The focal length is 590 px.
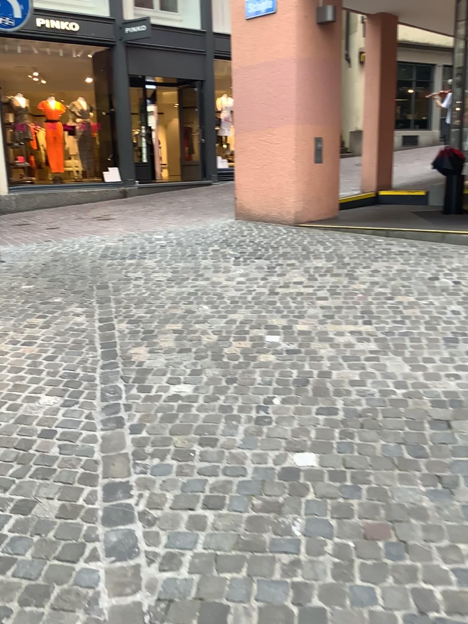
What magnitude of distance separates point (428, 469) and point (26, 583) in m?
1.56

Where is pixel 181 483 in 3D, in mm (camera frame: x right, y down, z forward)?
(-213, 698, 2405)

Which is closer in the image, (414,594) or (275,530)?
(414,594)

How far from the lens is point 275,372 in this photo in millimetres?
3335

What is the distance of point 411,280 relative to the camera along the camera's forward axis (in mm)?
4794

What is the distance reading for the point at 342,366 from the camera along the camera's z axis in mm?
3360

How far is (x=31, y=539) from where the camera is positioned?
6.88 feet

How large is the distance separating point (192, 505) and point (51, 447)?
782mm

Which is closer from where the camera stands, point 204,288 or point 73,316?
point 73,316

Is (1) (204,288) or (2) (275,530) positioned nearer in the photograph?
(2) (275,530)

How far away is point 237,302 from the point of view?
4474 mm

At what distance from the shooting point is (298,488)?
91.5 inches

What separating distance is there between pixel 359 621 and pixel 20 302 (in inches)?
143

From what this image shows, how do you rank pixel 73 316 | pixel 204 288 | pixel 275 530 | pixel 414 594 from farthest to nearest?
pixel 204 288 → pixel 73 316 → pixel 275 530 → pixel 414 594

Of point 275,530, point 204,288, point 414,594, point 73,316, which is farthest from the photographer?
point 204,288

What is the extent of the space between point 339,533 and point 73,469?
114 centimetres

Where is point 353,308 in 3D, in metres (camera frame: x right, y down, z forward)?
(0.86, -0.03, 4.24)

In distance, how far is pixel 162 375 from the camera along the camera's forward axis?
3365 millimetres

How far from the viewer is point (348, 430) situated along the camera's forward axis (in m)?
2.72

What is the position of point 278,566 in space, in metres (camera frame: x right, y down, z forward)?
(0.15, 0.84, 1.95)

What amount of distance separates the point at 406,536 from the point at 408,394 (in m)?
1.07

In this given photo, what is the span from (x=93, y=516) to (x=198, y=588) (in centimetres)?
55

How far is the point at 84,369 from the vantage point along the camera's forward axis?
3.45 m
